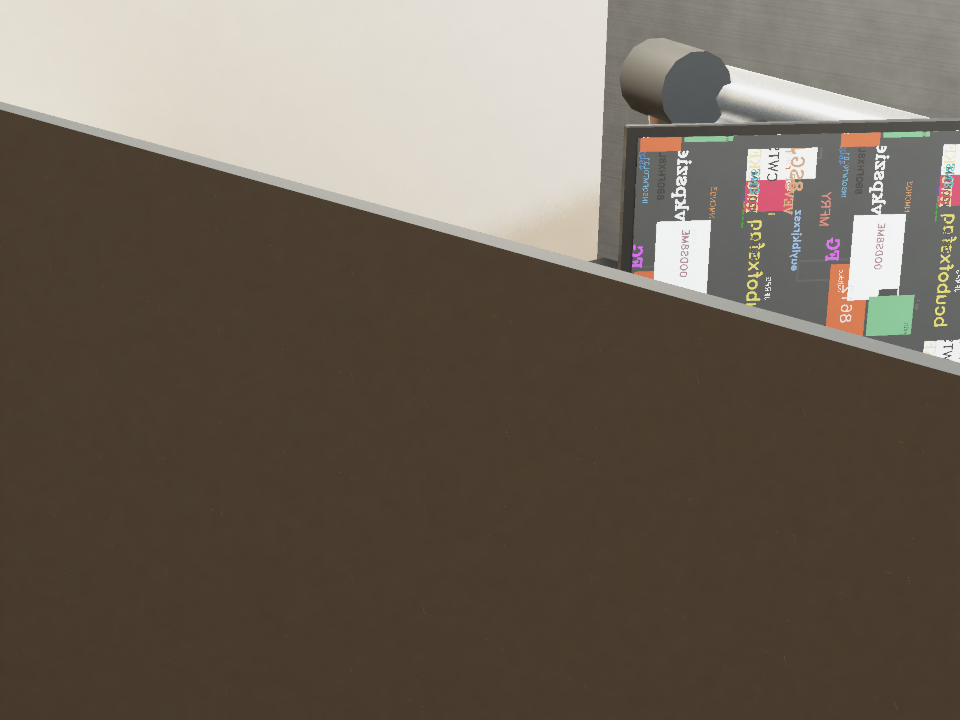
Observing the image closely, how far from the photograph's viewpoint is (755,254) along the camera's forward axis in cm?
153.3

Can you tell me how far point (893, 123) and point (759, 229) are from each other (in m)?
0.134

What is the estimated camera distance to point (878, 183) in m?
1.537

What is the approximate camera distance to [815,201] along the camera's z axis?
1530mm

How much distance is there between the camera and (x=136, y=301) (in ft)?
5.227

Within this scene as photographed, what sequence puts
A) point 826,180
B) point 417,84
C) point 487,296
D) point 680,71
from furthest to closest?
1. point 417,84
2. point 680,71
3. point 826,180
4. point 487,296

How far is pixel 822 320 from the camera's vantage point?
5.130ft

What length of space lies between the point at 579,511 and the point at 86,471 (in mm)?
600

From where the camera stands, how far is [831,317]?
1564 mm

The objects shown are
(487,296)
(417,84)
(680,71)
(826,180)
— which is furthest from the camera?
(417,84)

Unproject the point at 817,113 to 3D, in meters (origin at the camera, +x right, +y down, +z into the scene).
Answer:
(0.323, -0.236, 1.845)

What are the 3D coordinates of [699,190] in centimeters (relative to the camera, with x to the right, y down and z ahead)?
(17.1, -13.2, 150.6)

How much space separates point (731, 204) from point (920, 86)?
36.24 inches

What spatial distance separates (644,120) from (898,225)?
1.145 m

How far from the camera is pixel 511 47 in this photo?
5.791 m

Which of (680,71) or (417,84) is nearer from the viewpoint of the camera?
(680,71)

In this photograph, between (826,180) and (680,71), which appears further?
(680,71)

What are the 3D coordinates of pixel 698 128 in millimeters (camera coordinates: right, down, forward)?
(169, -179, 1490)

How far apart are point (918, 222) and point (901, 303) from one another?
0.068m

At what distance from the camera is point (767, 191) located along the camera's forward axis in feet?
4.982

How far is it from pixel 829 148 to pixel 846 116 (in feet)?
1.130

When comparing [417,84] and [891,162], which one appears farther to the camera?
[417,84]

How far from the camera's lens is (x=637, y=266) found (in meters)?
1.515
